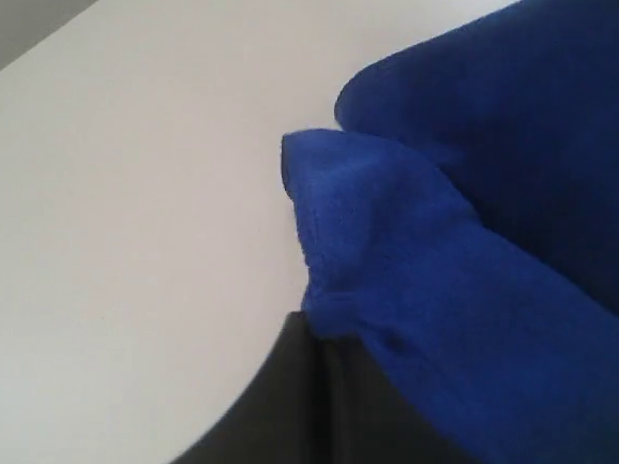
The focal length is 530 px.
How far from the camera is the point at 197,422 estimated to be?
0.315 meters

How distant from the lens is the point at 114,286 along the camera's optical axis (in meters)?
0.357

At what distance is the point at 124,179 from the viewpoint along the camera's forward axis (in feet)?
1.262

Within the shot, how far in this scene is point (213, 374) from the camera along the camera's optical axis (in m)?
0.323

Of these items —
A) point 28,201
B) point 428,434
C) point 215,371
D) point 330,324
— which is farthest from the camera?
point 28,201

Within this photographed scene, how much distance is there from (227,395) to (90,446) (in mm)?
89

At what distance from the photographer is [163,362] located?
0.332 m

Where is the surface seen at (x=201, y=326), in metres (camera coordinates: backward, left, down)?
(-0.335, 0.068, 0.059)

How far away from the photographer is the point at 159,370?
33.1 centimetres

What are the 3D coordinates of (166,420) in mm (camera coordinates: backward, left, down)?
(-320, 85, 111)

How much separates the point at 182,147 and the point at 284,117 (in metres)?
0.078

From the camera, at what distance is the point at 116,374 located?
1.101 ft

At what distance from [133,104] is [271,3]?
5.14 inches

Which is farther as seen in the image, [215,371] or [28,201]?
[28,201]

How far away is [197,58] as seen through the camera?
39.8cm

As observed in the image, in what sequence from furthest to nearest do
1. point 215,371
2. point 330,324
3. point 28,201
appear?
point 28,201
point 215,371
point 330,324

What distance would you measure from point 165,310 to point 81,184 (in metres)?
0.124

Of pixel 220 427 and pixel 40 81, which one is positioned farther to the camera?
pixel 40 81

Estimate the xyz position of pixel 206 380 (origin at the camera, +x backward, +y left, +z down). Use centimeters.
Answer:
(-32.2, 6.2, 8.9)

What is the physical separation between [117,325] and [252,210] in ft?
0.375

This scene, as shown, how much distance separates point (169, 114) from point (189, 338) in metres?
0.168

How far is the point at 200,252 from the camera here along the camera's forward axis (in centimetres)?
35.2
